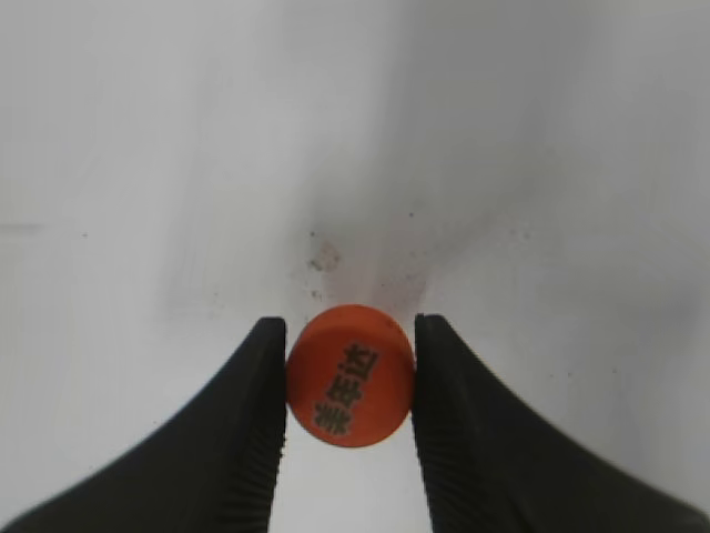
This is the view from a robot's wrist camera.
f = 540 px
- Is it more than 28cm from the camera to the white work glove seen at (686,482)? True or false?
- The camera can't see the white work glove from here.
